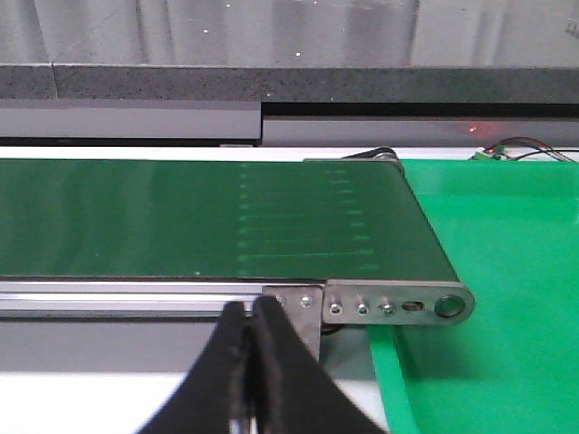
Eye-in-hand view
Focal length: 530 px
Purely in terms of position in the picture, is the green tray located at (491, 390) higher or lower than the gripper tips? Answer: lower
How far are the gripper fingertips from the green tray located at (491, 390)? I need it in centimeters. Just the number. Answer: 24.6
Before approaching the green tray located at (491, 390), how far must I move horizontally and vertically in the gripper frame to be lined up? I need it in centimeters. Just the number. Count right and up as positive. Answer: (13.8, -14.1)
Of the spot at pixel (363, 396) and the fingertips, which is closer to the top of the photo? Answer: the fingertips
